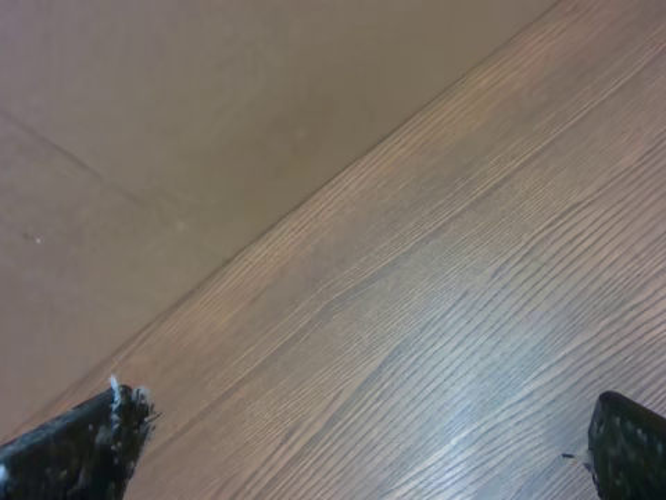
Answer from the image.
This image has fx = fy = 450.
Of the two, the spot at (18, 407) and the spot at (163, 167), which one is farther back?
the spot at (18, 407)
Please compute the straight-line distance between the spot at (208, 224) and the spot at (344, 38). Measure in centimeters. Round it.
29 cm
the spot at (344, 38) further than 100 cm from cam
no
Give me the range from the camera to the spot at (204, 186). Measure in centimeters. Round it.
56 cm
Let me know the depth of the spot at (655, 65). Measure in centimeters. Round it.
54 cm
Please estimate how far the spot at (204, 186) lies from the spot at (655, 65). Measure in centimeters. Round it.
59 cm
